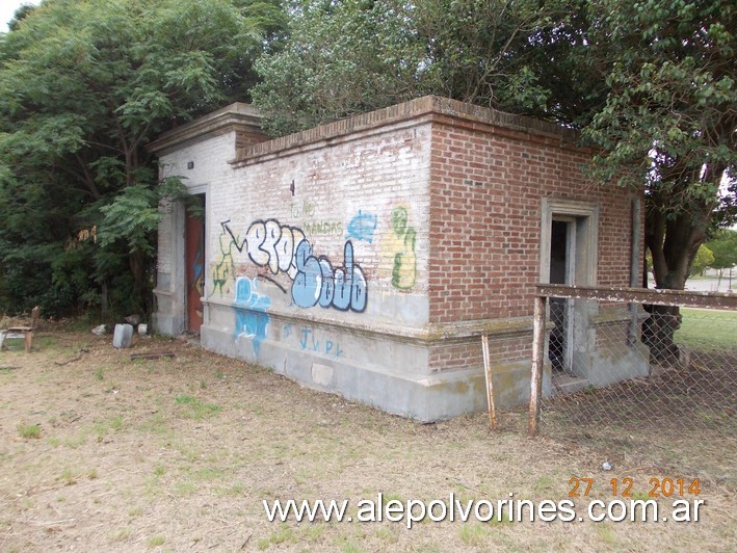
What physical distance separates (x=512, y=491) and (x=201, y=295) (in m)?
8.25

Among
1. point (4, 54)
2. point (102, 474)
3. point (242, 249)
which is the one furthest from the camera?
point (4, 54)

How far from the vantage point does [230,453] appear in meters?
4.80

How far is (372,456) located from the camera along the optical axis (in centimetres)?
472

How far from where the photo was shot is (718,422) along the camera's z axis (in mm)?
5894

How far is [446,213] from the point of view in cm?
567

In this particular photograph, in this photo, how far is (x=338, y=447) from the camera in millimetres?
4953

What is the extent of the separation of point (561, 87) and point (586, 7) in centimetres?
186

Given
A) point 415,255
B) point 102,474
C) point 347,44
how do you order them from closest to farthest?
point 102,474
point 415,255
point 347,44

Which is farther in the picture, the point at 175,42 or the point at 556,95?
the point at 175,42

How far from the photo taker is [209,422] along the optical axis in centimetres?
573

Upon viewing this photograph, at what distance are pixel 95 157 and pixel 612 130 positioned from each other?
10.7 m

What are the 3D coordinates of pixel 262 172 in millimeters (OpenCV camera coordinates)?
(-1685, -1659, 8306)

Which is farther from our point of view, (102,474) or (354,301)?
(354,301)

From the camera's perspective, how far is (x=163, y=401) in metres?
6.51

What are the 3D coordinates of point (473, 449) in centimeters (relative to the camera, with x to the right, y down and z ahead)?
(97, 160, 484)

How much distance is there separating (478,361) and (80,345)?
316 inches

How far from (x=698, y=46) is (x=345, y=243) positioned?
435 cm

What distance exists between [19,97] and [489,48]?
27.9ft

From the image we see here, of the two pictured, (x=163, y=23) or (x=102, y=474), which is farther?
(x=163, y=23)

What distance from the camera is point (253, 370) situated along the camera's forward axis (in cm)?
809

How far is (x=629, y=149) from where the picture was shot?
5337mm

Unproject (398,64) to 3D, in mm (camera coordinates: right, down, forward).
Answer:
(400, -2806, 6933)
